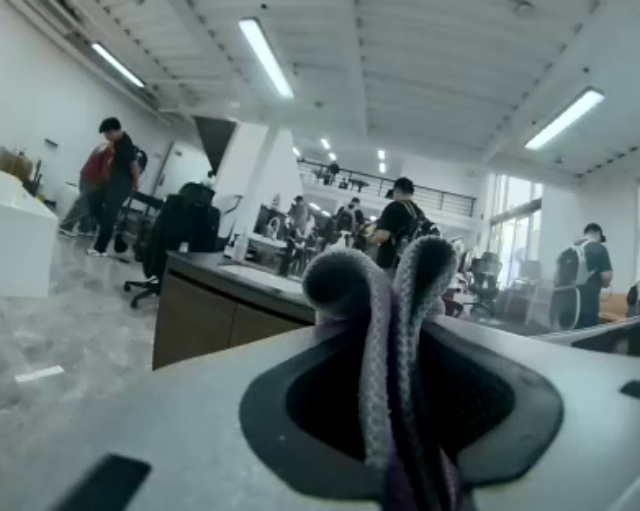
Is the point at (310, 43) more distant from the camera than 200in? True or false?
False.
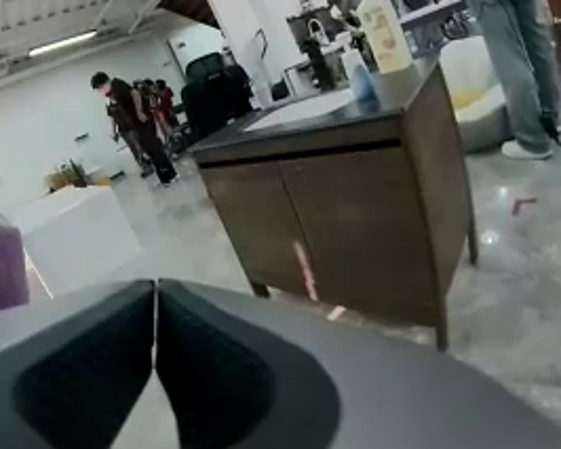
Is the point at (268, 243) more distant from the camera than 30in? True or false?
True.
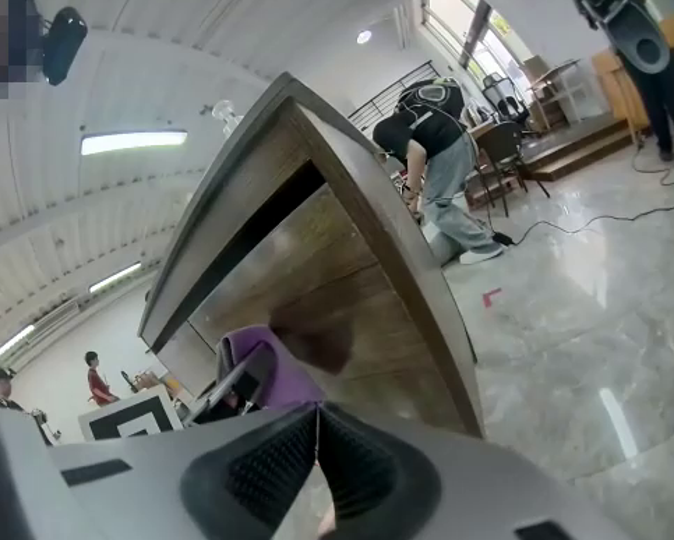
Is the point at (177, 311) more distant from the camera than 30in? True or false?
False.
